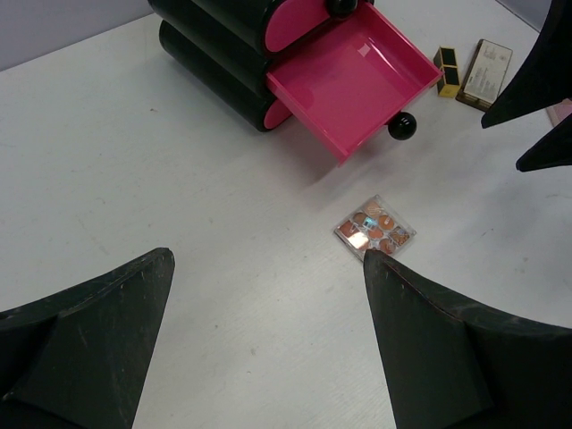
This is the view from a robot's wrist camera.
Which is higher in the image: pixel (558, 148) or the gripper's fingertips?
Pixel (558, 148)
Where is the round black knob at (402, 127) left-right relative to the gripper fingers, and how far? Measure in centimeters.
13.6 cm right
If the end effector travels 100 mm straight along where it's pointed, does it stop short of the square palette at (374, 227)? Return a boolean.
True
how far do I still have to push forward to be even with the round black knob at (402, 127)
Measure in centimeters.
About 23.2 cm
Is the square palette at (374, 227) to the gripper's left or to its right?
Right
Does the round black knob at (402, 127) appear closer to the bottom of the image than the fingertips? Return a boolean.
False
